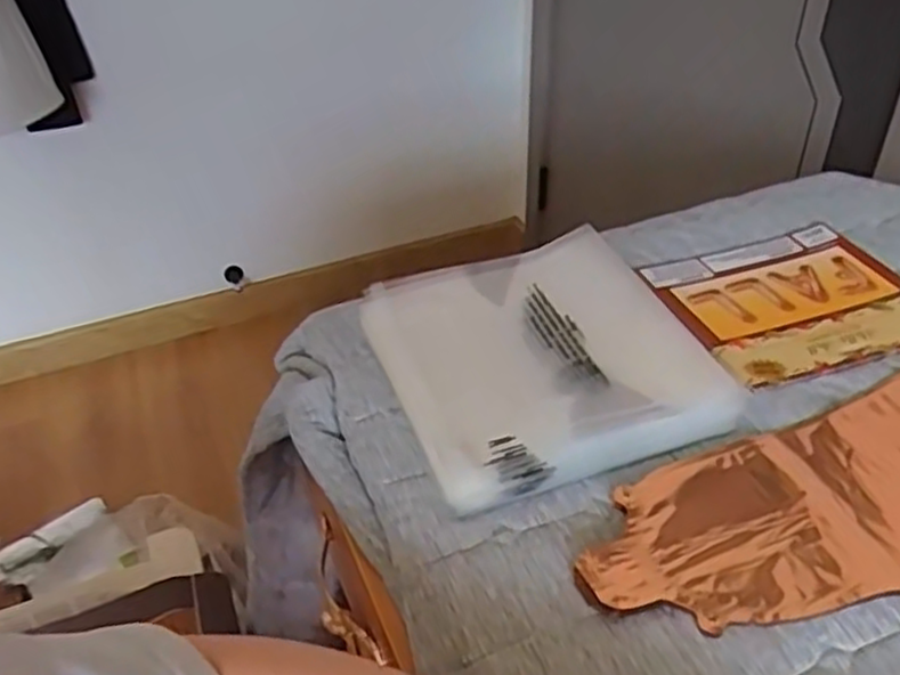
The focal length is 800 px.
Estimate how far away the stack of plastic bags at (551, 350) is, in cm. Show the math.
Edges: (412, 428), (697, 338)
Actual span: about 22.2 cm
Span in pixels = sqrt((697 - 412)^2 + (428 - 338)^2) = 299 px
Distance from the camera = focal length * actual span / span in pixels = 800 * 22.2 / 299 = 59.4 cm
